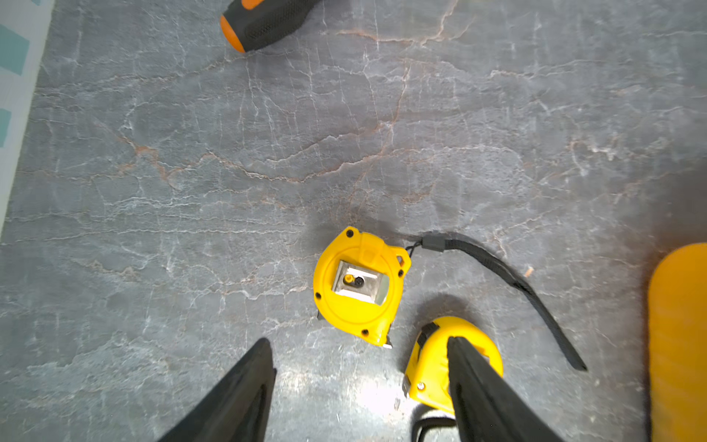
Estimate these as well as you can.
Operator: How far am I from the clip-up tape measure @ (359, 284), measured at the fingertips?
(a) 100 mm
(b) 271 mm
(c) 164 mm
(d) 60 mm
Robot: d
